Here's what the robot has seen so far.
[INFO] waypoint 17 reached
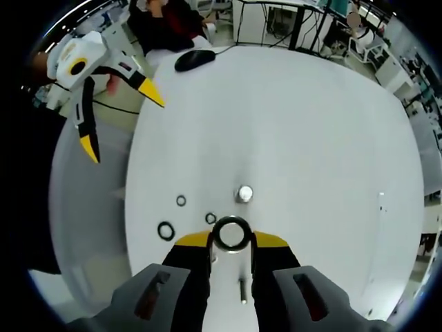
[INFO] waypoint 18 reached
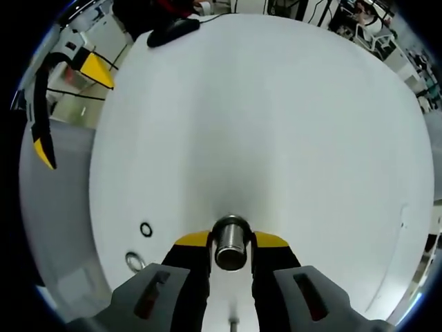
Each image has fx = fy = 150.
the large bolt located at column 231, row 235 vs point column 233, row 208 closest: the large bolt located at column 231, row 235
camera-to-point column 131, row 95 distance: 16.8 cm
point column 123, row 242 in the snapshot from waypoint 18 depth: 14.2 cm
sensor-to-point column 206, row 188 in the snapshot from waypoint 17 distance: 22.9 cm
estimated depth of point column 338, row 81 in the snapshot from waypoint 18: 14.9 cm
